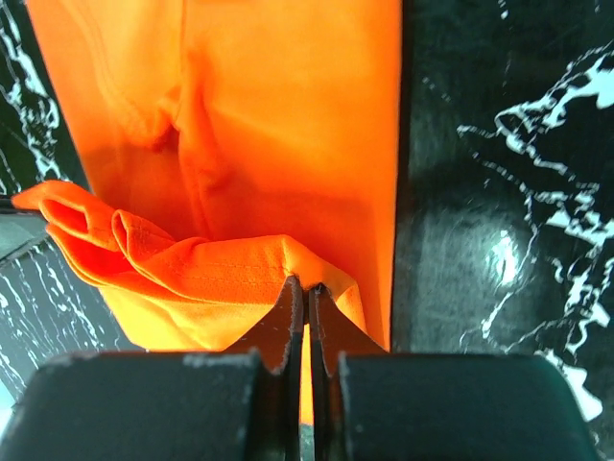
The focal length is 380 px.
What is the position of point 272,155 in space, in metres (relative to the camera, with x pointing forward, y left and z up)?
(0.169, 0.017, 0.036)

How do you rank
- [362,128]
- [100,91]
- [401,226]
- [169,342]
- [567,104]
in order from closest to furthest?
[567,104]
[362,128]
[401,226]
[100,91]
[169,342]

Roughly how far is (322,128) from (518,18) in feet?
0.247

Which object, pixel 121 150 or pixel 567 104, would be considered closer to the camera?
pixel 567 104

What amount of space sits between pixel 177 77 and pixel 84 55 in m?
0.072

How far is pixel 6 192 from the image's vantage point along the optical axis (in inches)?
13.47

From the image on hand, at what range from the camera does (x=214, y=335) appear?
8.08 inches

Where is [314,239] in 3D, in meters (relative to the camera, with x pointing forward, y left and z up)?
(0.177, -0.002, -0.002)

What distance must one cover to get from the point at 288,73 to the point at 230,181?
0.201 feet

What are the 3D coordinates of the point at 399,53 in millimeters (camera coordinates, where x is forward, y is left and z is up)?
(136, -32, 66)

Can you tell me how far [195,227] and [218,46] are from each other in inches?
3.64

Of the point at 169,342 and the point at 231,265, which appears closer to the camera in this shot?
the point at 231,265

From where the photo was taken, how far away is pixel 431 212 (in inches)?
6.28

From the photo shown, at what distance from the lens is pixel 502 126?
133mm

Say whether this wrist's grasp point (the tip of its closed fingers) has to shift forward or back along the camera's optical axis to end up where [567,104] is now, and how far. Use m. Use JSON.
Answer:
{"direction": "back", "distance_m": 0.028}

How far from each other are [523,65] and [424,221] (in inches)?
2.65

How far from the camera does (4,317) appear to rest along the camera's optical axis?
0.514 meters

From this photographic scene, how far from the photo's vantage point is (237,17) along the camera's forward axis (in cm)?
15.2

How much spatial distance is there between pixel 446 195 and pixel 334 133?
0.052 metres

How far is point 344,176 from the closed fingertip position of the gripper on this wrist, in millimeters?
48

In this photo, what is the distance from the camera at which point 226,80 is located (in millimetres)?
164

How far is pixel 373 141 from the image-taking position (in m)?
0.150

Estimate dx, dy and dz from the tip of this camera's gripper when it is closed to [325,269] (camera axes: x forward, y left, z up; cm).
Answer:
(0.3, -0.8, 0.5)

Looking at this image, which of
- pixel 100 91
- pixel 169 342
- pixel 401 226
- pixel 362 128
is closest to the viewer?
pixel 362 128

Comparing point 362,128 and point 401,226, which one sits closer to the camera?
point 362,128

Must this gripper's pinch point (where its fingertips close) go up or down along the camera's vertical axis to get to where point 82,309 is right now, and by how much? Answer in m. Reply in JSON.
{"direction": "down", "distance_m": 0.057}

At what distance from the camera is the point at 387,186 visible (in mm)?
157
